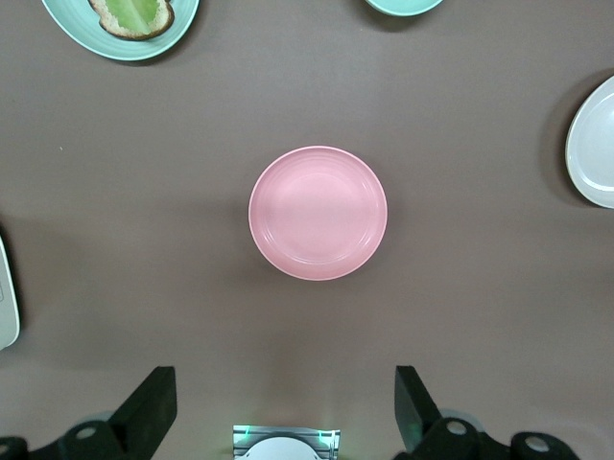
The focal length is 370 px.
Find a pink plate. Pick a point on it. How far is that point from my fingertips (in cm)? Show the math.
Where the fingertips would meet: at (286, 374), depth ≈ 16.4 cm
Pink plate: at (318, 213), depth ≈ 55.2 cm
Ahead = object depth − fingertip depth = 55.2 − 16.4 = 38.8 cm
Right of the fingertips ≈ 2.2 cm
Down from the fingertips ≈ -9.3 cm
Total distance = √(ahead² + right² + down²) = √(38.8² + 2.2² + (-9.3)²) = 40.0 cm
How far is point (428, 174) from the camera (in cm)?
54.0
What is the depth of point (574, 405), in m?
0.663
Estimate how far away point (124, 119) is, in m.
0.511
